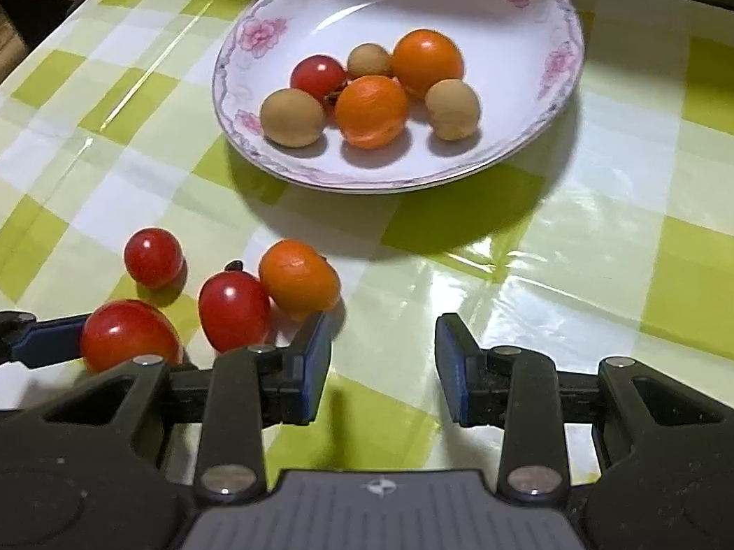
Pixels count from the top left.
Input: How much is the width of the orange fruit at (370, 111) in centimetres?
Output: 3.2 cm.
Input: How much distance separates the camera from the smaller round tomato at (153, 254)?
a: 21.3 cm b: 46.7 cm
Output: a
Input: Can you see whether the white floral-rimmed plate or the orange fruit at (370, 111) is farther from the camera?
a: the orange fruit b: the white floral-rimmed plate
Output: b
